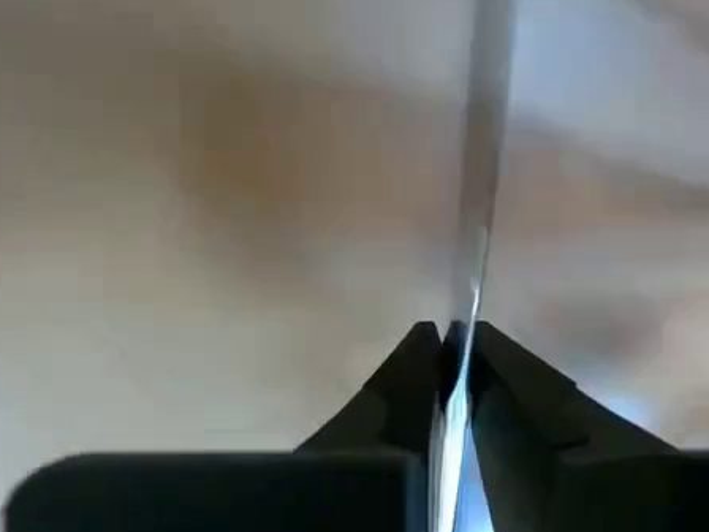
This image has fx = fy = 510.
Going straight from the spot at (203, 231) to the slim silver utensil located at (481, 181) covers 6 centimetres.
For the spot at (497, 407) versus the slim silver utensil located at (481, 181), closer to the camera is the spot at (497, 407).
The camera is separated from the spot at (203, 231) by 9 centimetres.
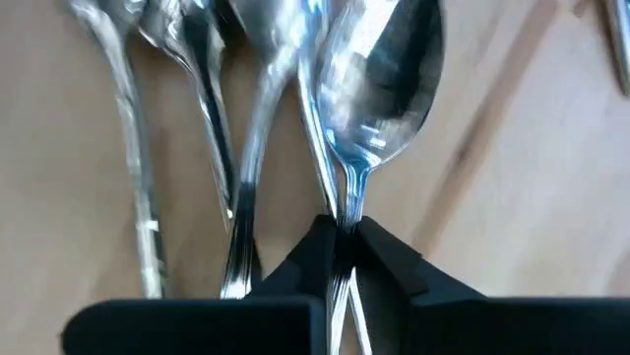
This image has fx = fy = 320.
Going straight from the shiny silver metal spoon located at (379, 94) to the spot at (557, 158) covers 7 centimetres.
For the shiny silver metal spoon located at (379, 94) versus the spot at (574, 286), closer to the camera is the shiny silver metal spoon located at (379, 94).
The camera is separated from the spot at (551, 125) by 11 centimetres.
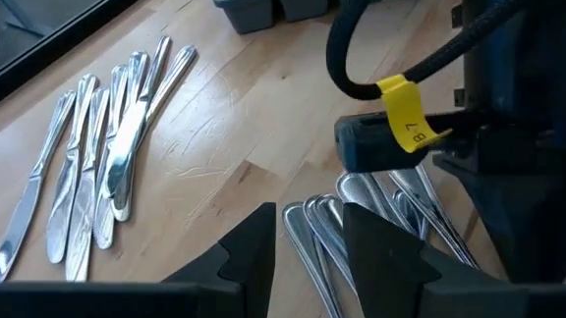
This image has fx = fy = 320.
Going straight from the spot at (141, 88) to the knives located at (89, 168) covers 10 centimetres.
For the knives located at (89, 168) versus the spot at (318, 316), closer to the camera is the spot at (318, 316).
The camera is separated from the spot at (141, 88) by 32 centimetres.
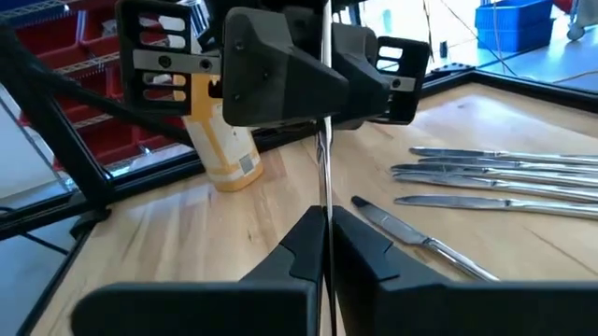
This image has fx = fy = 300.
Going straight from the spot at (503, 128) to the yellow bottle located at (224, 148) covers 40 centimetres.
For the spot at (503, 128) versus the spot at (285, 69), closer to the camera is the spot at (285, 69).
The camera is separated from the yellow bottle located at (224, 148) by 42 centimetres.
